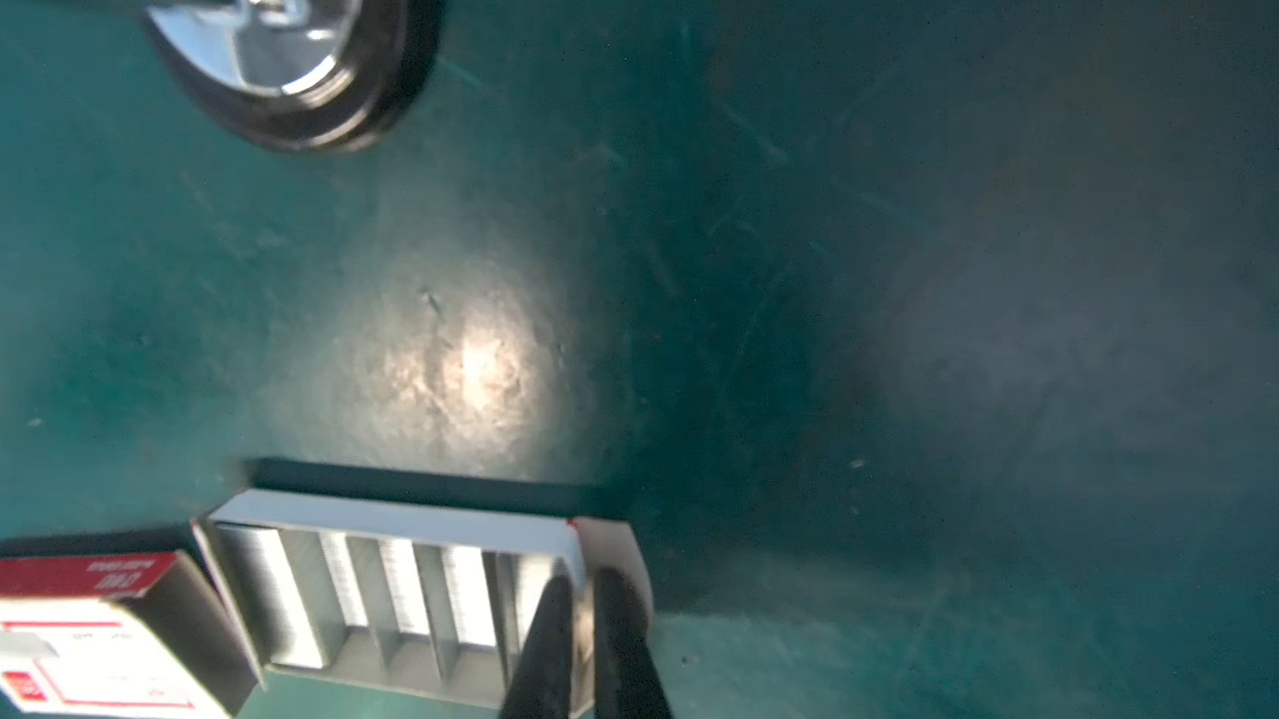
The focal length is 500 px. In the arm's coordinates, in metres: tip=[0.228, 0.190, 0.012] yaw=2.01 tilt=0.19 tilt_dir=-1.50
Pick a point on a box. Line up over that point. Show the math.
Box: at (91, 634)
Spot straight below the gripper: (568, 589)
Error right in the image ≈ -0.103 m
Error up in the image ≈ -0.019 m
Image right, in the arm's axes = (cos(yaw), sin(yaw)) = (cos(2.01), sin(2.01)) = (-0.425, 0.905)
Image up, in the arm's axes = (-sin(yaw), cos(yaw)) = (-0.905, -0.425)
Move = error right * image right + error up * image up = -0.103 * (-0.425, 0.905) + (-0.019) * (-0.905, -0.425) = (0.061, -0.085) m
Target = tip + move = (0.228, 0.190) + (0.061, -0.085) = (0.289, 0.105) m
Distance to move = sqrt(0.061^2 + (-0.085)^2) = 0.105 m
Lined up to begin with (within 0.02 m)? 0.105 >= 0.02, so no
